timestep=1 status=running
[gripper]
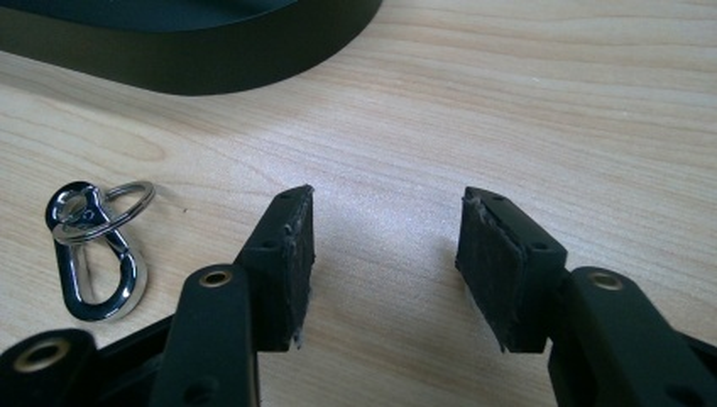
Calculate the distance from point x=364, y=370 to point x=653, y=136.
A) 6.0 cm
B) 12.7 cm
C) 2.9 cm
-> B
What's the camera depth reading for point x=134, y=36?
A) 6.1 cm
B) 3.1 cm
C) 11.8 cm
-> C
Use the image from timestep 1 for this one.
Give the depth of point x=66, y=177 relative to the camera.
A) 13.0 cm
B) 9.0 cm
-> A
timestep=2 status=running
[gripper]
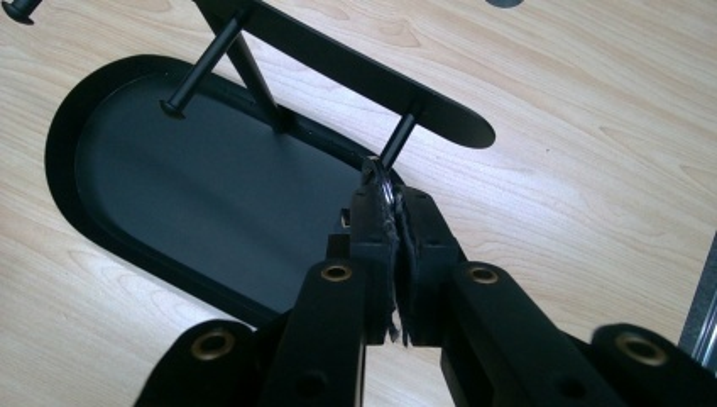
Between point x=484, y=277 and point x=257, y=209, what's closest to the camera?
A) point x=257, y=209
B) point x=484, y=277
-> B
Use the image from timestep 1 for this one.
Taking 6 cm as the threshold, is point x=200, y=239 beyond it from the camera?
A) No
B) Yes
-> B
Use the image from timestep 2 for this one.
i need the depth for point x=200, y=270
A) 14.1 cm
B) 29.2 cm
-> B
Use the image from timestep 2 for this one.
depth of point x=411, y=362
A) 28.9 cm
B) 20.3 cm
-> A
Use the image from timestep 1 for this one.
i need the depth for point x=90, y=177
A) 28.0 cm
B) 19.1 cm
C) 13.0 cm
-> C
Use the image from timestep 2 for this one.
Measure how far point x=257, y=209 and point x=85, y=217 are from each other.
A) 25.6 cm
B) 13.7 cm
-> B
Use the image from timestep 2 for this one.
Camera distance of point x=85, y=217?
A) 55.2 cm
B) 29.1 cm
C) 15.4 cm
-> B
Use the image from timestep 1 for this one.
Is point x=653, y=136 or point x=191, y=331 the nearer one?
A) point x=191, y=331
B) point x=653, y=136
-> A
